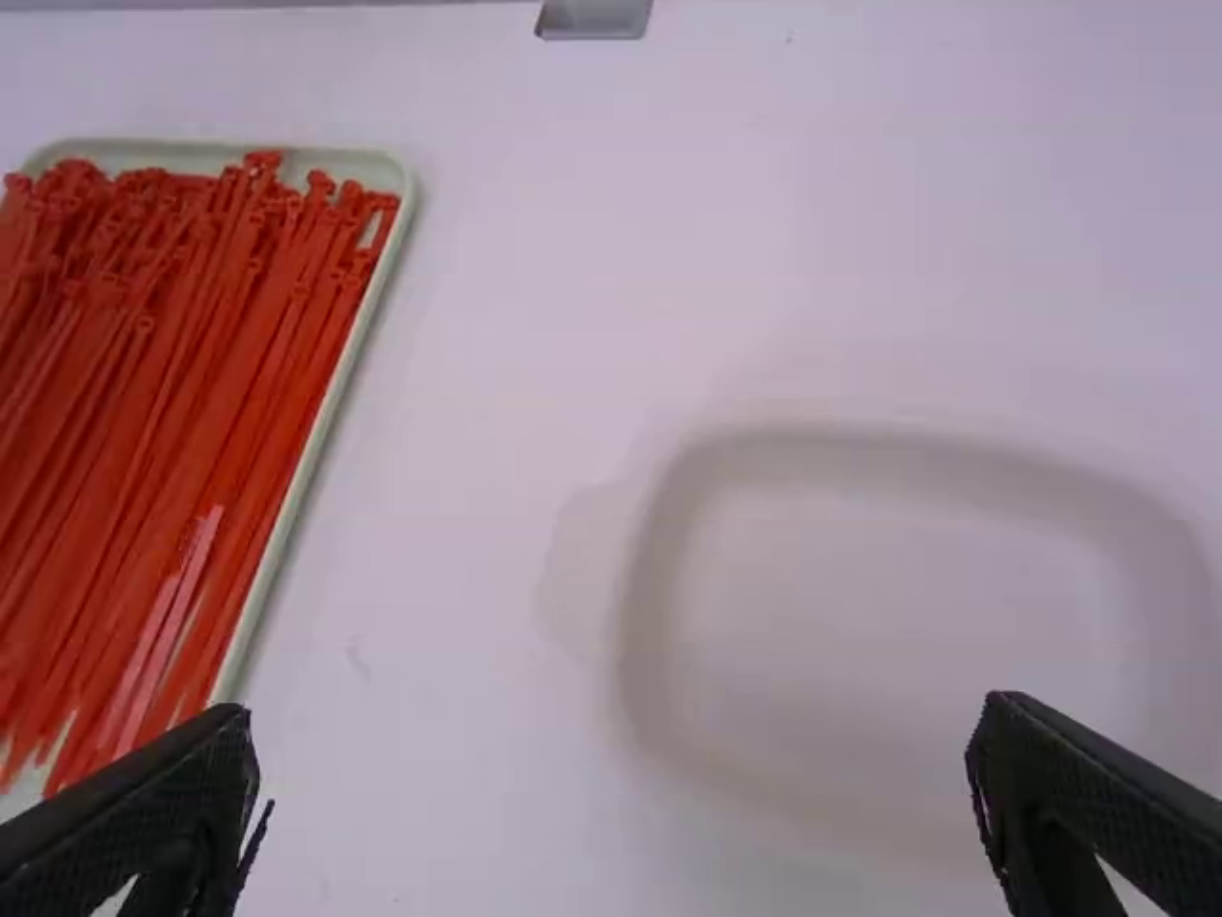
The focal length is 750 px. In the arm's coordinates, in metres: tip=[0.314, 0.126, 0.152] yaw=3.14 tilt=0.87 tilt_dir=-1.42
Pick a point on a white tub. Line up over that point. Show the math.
White tub: at (879, 612)
Where the gripper would land: (715, 770)
Gap right in the picture ≈ 0.063 m
Gap up in the picture ≈ 0.053 m
Picture right, in the arm's axes = (cos(yaw), sin(yaw)) = (cos(3.14), sin(3.14)) = (-1.000, 0.002)
Picture up, in the arm's axes = (-sin(yaw), cos(yaw)) = (-0.002, -1.000)
Move = gap right × picture right + gap up × picture up = 0.063 × (-1.000, 0.002) + 0.053 × (-0.002, -1.000) = (-0.063, -0.053) m
New position = tip + move = (0.314, 0.126) + (-0.063, -0.053) = (0.251, 0.073) m
Length of the move = √((-0.063)² + (-0.053)²) = 0.082 m
Already lined up (within 0.02 m)? 0.082 ≥ 0.02, so no
